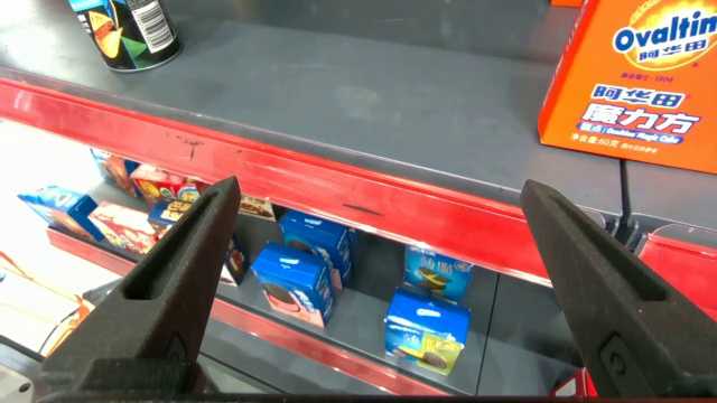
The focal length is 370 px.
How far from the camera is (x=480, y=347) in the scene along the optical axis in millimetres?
530

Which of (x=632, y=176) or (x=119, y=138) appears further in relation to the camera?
(x=119, y=138)

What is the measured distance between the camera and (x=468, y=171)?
0.690 ft

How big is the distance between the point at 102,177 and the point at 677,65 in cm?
90.3

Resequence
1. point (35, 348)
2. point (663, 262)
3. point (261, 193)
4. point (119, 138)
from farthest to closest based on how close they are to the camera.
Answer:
point (35, 348) → point (119, 138) → point (261, 193) → point (663, 262)

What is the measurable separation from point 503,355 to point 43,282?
1.448m

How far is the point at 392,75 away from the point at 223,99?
130 millimetres

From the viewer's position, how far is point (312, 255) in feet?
1.701

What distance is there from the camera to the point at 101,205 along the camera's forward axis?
0.656 metres

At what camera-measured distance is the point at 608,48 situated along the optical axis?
6.65 inches

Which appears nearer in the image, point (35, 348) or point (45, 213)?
point (45, 213)

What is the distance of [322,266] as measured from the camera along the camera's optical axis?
0.509 m

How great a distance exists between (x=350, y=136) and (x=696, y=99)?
17.8cm

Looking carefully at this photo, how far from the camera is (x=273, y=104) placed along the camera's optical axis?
10.52 inches

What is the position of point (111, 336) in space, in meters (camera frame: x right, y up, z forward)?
(-0.045, -0.025, 0.066)

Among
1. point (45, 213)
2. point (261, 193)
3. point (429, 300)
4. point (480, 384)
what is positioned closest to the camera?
point (261, 193)

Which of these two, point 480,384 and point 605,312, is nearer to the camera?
point 605,312

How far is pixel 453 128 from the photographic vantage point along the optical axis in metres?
0.237

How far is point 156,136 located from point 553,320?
0.569 meters

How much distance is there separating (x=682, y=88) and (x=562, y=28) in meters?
0.180

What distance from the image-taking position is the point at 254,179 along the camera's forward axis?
0.260 m

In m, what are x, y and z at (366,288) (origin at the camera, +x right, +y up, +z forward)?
(0.016, -0.144, 0.604)

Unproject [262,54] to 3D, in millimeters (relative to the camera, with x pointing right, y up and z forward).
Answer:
(-83, 129, 319)
